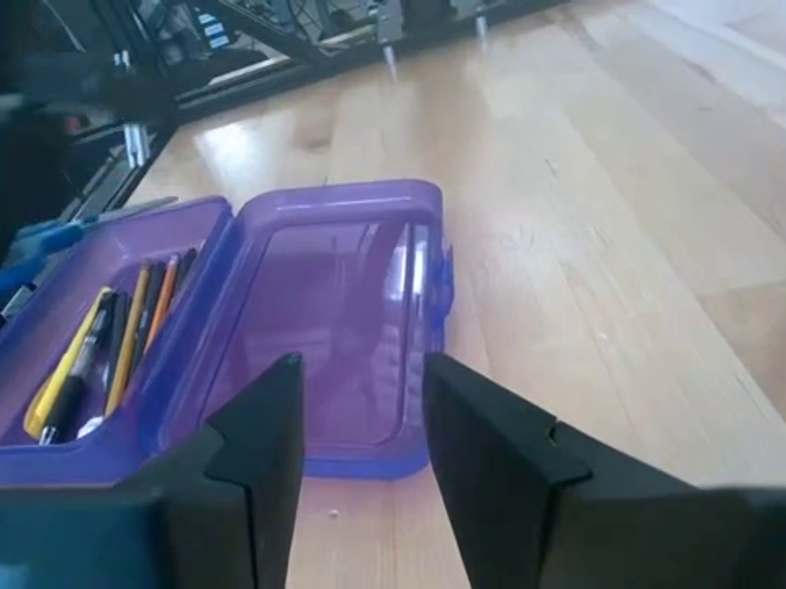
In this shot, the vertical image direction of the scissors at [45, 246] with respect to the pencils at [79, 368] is up.
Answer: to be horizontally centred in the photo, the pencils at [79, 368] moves right.
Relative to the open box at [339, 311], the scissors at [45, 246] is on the left in the image.
